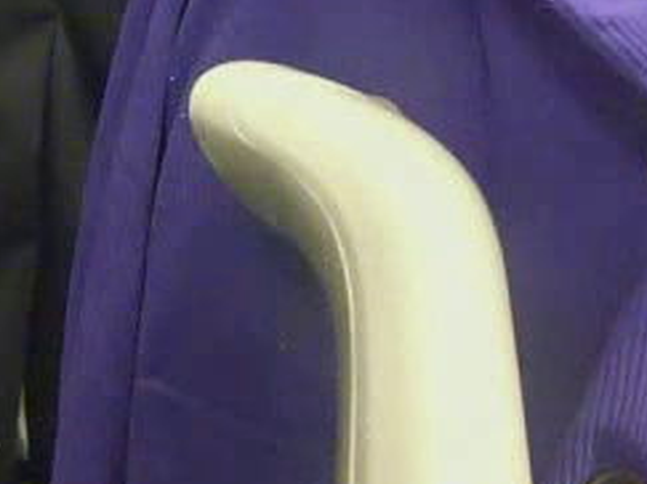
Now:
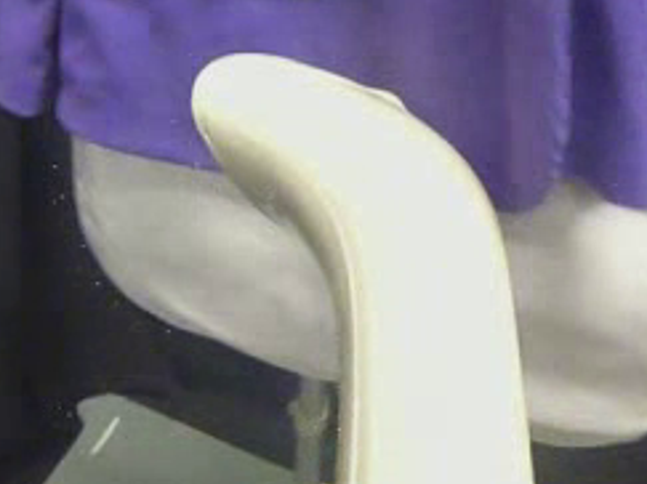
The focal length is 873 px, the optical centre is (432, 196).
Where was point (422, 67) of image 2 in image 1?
out of view
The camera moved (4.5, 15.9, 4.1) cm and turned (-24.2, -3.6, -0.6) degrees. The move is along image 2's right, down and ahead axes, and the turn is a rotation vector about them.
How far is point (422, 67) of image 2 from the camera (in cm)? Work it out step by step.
In image 1: out of view, so can't triangulate
Depth ≈ 29.6 cm
